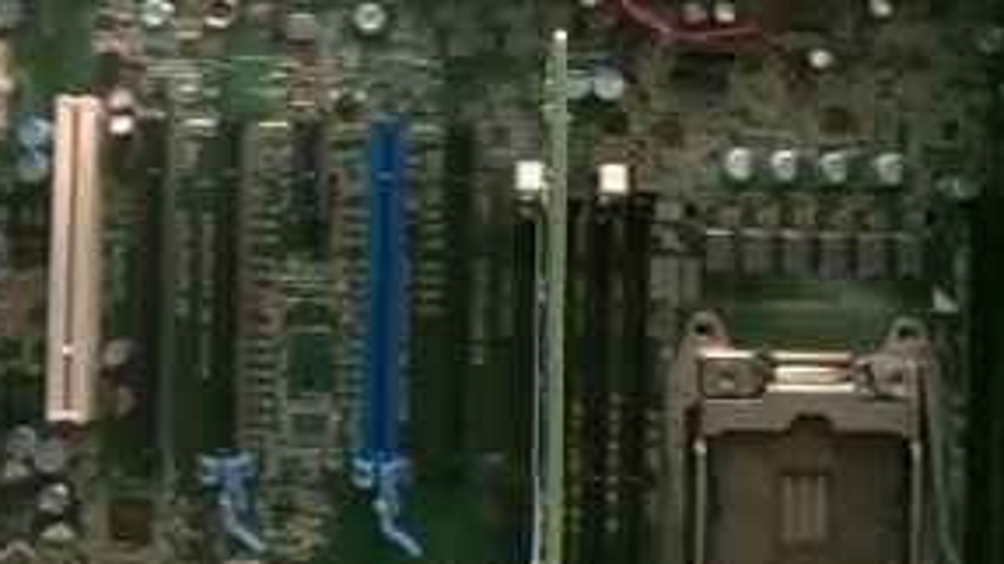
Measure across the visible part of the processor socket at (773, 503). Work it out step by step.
Actual size ~ 7.5 cm
Opposite edges: (667, 502), (943, 506)
Size in pixels = sqrt((943 - 667)**2 + (506 - 502)**2) = 276 px
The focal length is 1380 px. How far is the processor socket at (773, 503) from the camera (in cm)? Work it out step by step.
Depth = focal length * actual size / size in pixels = 1380 * 7.5 / 276 = 37.5 cm
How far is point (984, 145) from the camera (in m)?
0.38
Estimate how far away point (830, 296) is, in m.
0.38
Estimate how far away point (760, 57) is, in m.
0.38
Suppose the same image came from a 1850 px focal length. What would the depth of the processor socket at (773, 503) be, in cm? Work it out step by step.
Depth = focal length * actual size / size in pixels = 1850 * 7.5 / 276 = 50.3 cm
